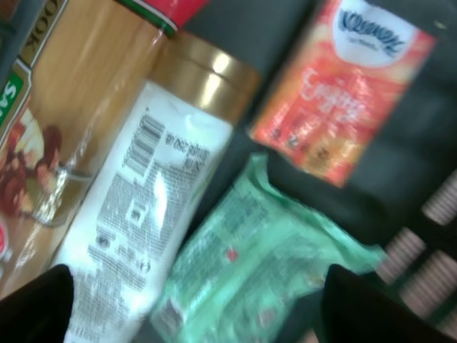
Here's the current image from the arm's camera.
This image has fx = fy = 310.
**Suppose this photo were printed on window glass so it reads correctly from indoors. Seen from indoors, is the gold cap located at <213, 81> to the left or right of the orange packet located at <366, 50>?**
Left

**Which direction, right or left in the image, do you nudge the gold cap located at <213, 81> to move it farther from the orange packet located at <366, 50>?**
Left

